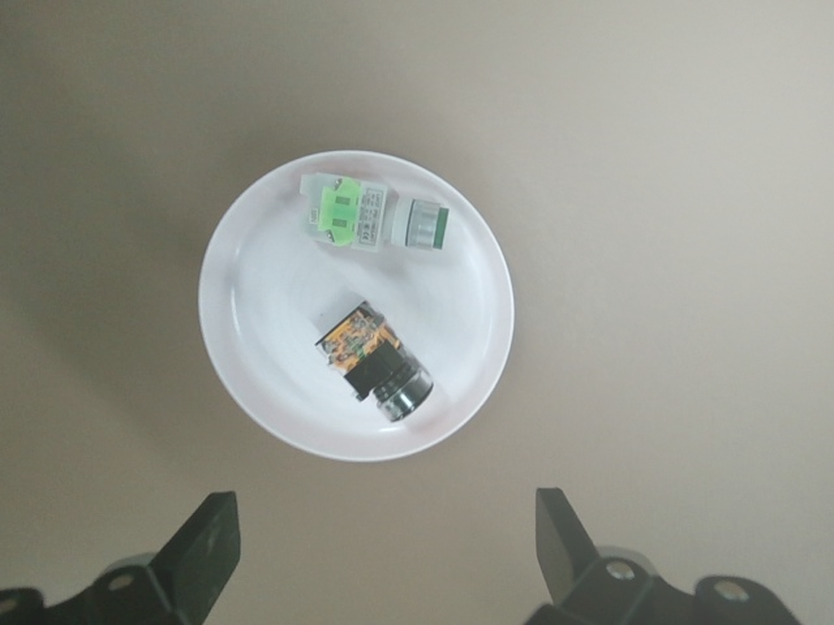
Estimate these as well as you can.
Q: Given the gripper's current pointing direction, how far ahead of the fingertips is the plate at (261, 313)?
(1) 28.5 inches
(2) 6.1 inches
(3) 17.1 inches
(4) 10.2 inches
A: 2
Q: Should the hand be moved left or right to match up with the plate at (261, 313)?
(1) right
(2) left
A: 2
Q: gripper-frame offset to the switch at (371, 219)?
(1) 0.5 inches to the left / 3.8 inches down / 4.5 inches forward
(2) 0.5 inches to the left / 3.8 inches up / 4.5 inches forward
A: 2
